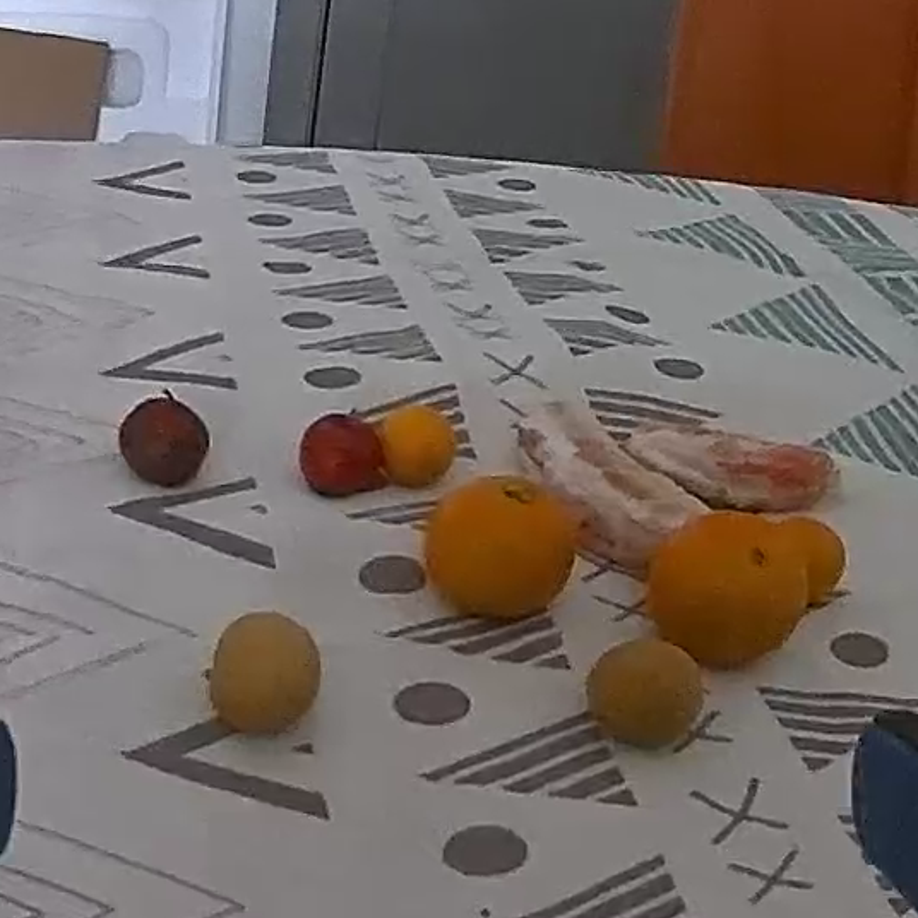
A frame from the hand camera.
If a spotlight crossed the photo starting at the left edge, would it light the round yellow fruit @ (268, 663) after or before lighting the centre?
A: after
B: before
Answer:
B: before
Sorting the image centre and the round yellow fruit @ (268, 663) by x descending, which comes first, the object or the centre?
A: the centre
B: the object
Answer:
A: the centre
